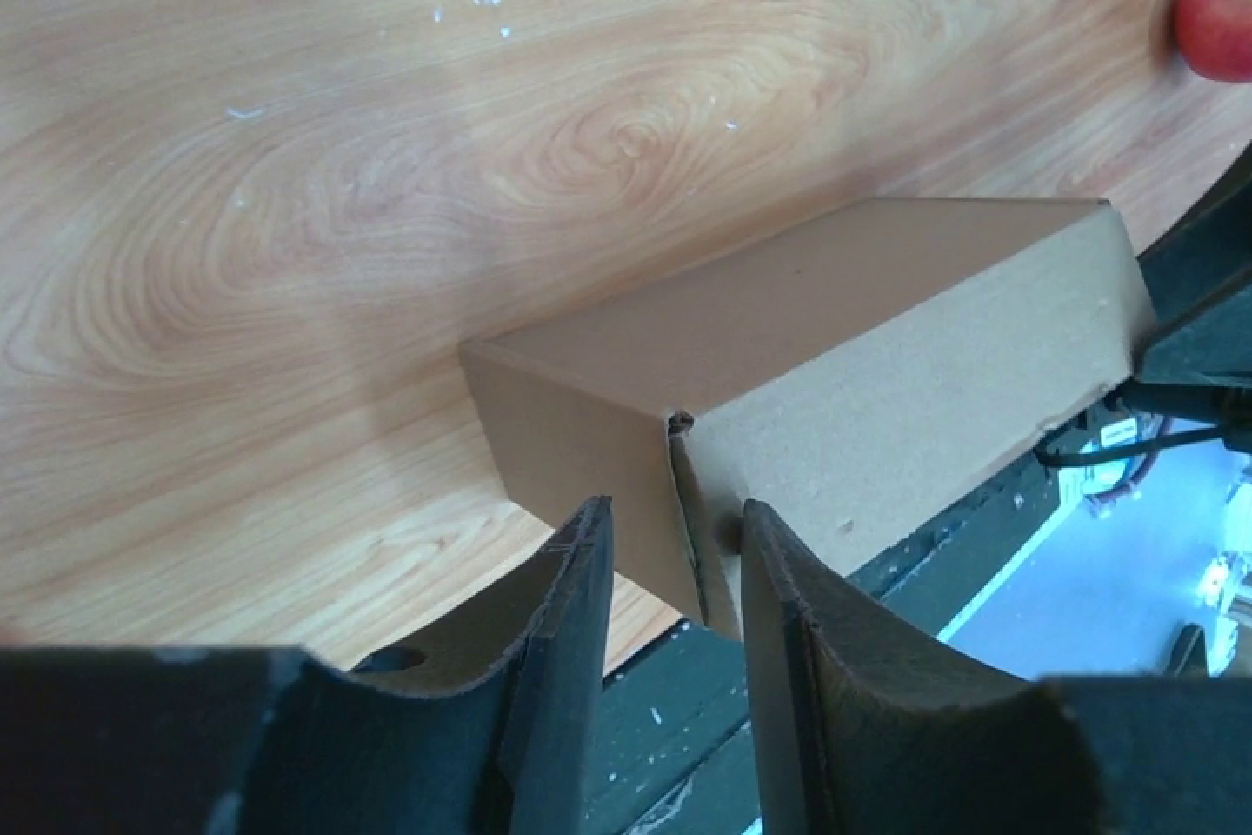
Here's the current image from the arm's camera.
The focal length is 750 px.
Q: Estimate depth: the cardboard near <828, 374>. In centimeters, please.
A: 16.2 centimeters.
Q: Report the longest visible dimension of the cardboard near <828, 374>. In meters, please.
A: 0.196 meters.
